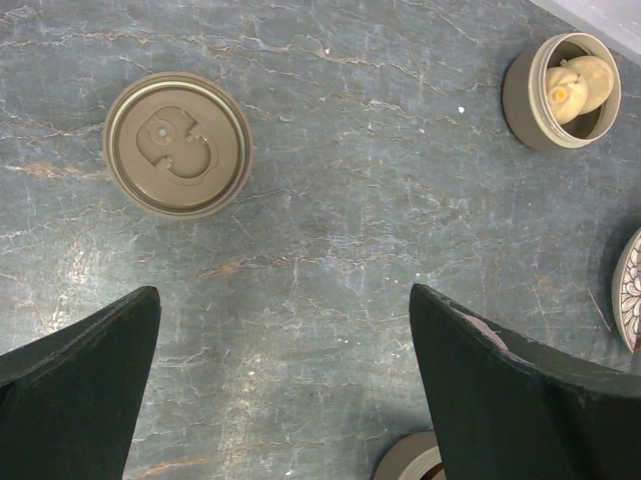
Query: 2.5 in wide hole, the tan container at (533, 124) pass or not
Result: No
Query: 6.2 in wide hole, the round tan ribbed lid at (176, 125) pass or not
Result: Yes
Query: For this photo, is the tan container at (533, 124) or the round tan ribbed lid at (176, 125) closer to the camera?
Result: The round tan ribbed lid is closer.
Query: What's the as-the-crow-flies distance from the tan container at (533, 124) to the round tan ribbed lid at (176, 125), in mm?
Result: That's roughly 353 mm.
